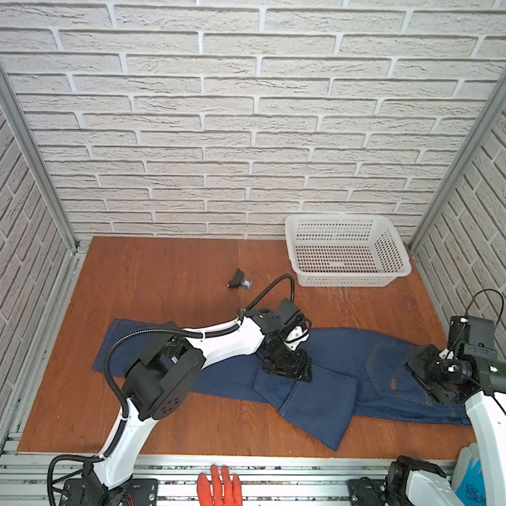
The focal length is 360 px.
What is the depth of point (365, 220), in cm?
121.6
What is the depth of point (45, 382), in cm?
92.3
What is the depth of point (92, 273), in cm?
116.5
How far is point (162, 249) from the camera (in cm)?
123.2
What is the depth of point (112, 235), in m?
1.264
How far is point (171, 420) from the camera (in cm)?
85.8
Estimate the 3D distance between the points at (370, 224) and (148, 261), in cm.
76.2
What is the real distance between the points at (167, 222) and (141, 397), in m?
0.767
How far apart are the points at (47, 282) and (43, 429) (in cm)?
45.8
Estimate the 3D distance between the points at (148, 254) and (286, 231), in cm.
46.7
